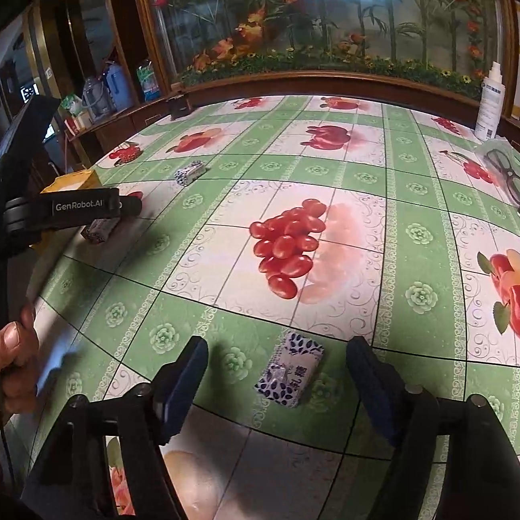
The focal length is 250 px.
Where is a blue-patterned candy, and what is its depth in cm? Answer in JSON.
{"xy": [290, 374], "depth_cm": 10.3}
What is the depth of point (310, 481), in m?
0.083
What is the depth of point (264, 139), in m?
0.291
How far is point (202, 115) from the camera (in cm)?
43.7
